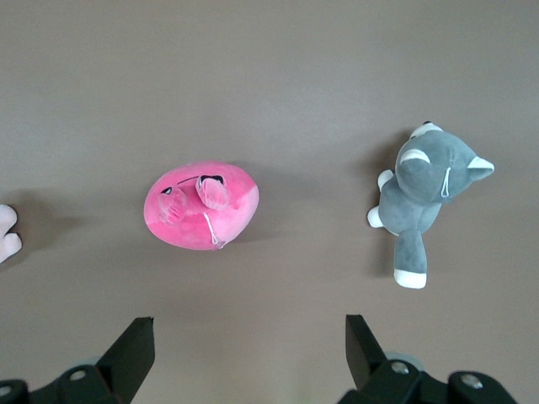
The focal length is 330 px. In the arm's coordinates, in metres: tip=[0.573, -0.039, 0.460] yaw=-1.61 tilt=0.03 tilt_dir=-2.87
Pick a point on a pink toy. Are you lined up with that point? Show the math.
Pink toy: pixel (203, 206)
Spot straight below the gripper: (261, 199)
Error right in the image ≈ -0.082 m
Error up in the image ≈ 0.012 m (as if seen from straight overhead; perspective puts the point's pixel below the landing spot)
Image right, in the arm's axes = (cos(yaw), sin(yaw)) = (cos(-1.61), sin(-1.61)) = (-0.039, -0.999)
Image up, in the arm's axes = (-sin(yaw), cos(yaw)) = (0.999, -0.039)
Move = error right × image right + error up × image up = -0.082 × (-0.039, -0.999) + 0.012 × (0.999, -0.039) = (0.015, 0.081) m
Goal = tip + move = (0.573, -0.039) + (0.015, 0.081) = (0.588, 0.042) m
Length of the move = √(0.015² + 0.081²) = 0.082 m
Lined up (within 0.02 m)? 0.082 ≥ 0.02, so no
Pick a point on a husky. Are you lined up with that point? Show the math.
Husky: pixel (425, 203)
Spot straight below the gripper: (261, 199)
Error right in the image ≈ 0.262 m
Error up in the image ≈ 0.005 m
Image right, in the arm's axes = (cos(yaw), sin(yaw)) = (cos(-1.61), sin(-1.61)) = (-0.039, -0.999)
Image up, in the arm's axes = (-sin(yaw), cos(yaw)) = (0.999, -0.039)
Move = error right × image right + error up × image up = 0.262 × (-0.039, -0.999) + 0.005 × (0.999, -0.039) = (-0.005, -0.262) m
Goal = tip + move = (0.573, -0.039) + (-0.005, -0.262) = (0.568, -0.301) m
Length of the move = √((-0.005)² + (-0.262)²) = 0.262 m
Lined up (within 0.02 m)? 0.262 ≥ 0.02, so no
